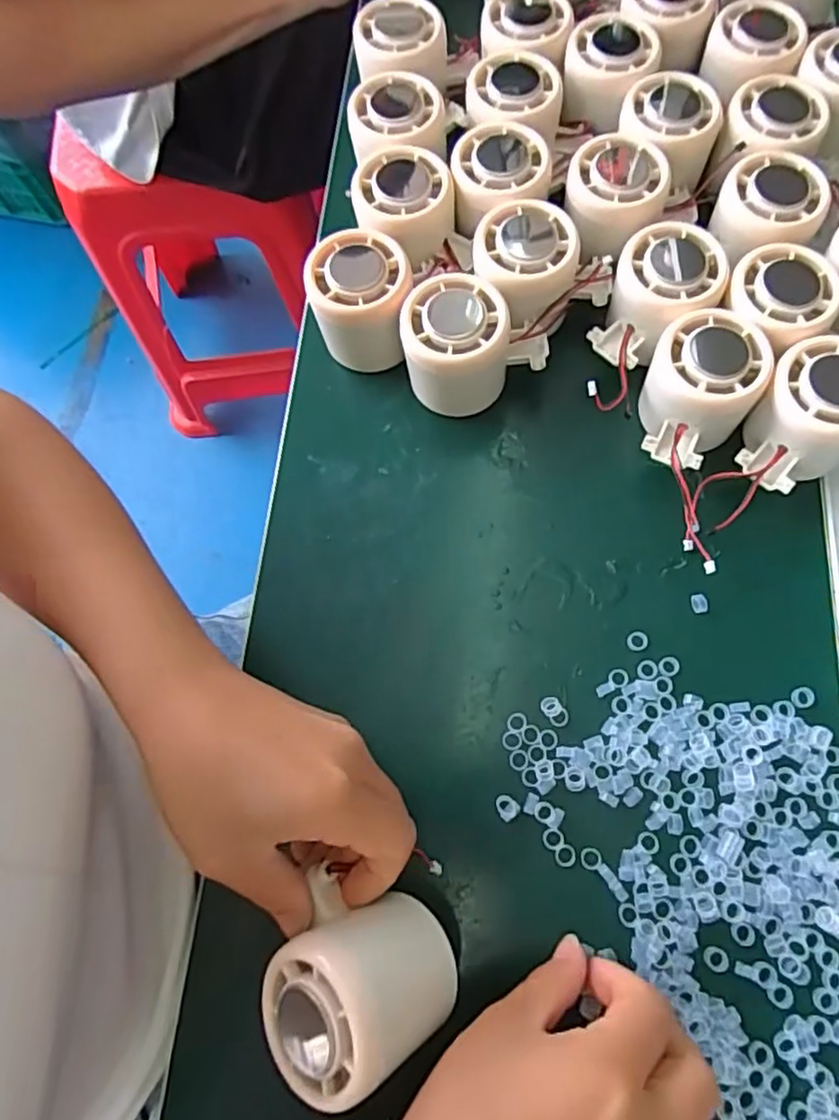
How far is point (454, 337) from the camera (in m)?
0.329
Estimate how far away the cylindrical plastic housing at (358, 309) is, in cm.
36.5
